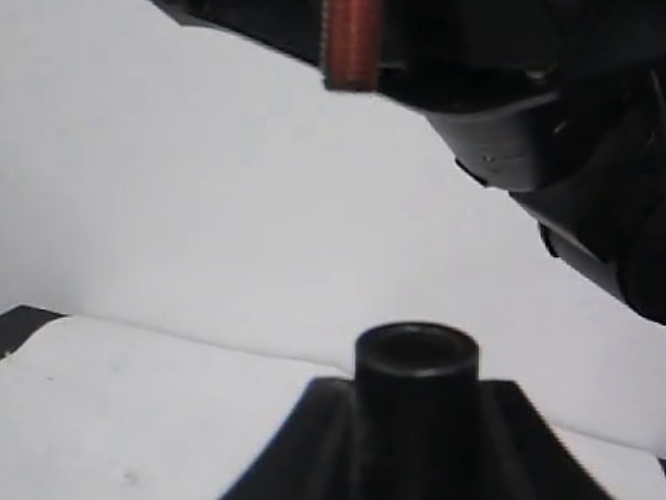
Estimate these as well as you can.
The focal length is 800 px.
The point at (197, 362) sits 31 in from the camera.
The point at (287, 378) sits 31 in from the camera.
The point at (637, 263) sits 10 in from the camera.
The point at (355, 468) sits 4 in from the camera.
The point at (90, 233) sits 31 in from the camera.
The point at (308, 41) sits 8 in from the camera.
